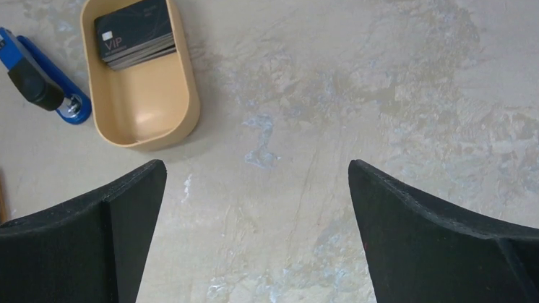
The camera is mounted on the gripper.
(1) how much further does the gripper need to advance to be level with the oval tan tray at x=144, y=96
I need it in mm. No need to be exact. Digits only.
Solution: 173
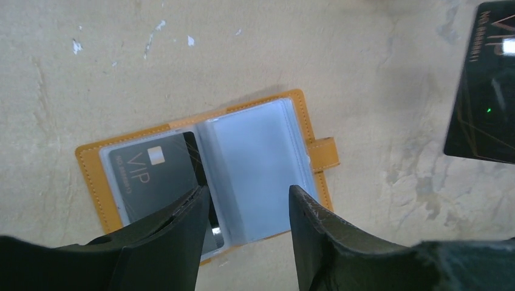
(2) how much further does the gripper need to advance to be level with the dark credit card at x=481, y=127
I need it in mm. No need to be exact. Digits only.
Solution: 27
